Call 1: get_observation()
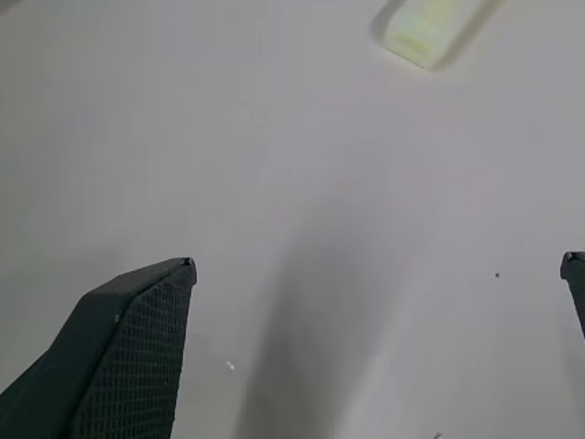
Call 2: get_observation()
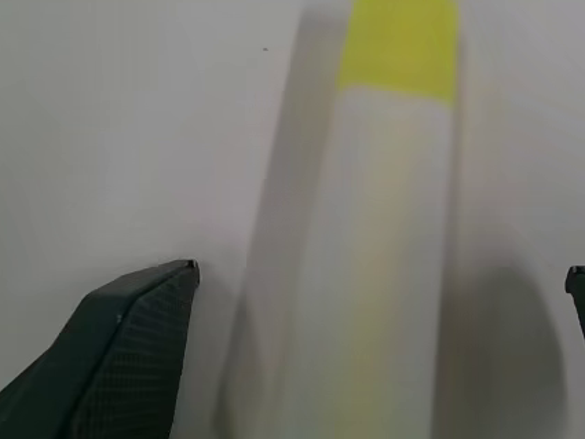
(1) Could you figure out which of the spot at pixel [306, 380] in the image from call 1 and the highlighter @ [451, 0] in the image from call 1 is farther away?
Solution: Ranking the spot at pixel [306, 380] in the image from call 1 and the highlighter @ [451, 0] in the image from call 1 by depth, the farther comes out as the highlighter @ [451, 0] in the image from call 1.
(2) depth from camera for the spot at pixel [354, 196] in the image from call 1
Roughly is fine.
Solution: The spot at pixel [354, 196] in the image from call 1 sits 17 centimeters from the camera.
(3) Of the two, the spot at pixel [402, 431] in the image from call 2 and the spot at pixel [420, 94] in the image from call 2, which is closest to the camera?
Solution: The nearer to the camera, of the spot at pixel [402, 431] in the image from call 2 and the spot at pixel [420, 94] in the image from call 2, is the spot at pixel [402, 431] in the image from call 2.
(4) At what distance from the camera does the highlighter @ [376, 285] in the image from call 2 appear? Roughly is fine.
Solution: The highlighter @ [376, 285] in the image from call 2 sits 9 centimeters from the camera.
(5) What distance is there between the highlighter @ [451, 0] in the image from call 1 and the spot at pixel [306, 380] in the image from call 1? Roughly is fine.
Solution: The highlighter @ [451, 0] in the image from call 1 and the spot at pixel [306, 380] in the image from call 1 are 17 centimeters apart.
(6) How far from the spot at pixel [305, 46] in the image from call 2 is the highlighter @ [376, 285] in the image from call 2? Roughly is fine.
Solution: The segment joining the highlighter @ [376, 285] in the image from call 2 and the spot at pixel [305, 46] in the image from call 2 has a length of 8 centimeters.
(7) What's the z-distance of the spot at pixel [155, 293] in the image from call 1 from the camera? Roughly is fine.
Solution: The spot at pixel [155, 293] in the image from call 1 has a depth from the camera of 8 centimeters.
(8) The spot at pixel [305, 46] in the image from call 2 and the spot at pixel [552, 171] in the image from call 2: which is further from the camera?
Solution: Of the spot at pixel [305, 46] in the image from call 2 and the spot at pixel [552, 171] in the image from call 2, the more remote from the camera is the spot at pixel [305, 46] in the image from call 2.
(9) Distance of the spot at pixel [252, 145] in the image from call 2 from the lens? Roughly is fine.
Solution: The spot at pixel [252, 145] in the image from call 2 appears at a camera distance of 13 centimeters.
